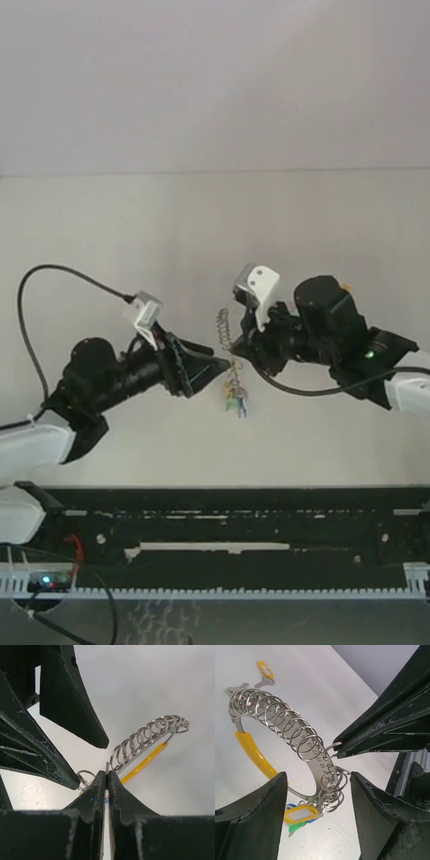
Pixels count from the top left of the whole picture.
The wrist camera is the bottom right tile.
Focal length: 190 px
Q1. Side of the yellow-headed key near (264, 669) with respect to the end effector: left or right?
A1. left

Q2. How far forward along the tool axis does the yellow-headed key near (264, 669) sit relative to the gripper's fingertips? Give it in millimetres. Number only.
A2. 309

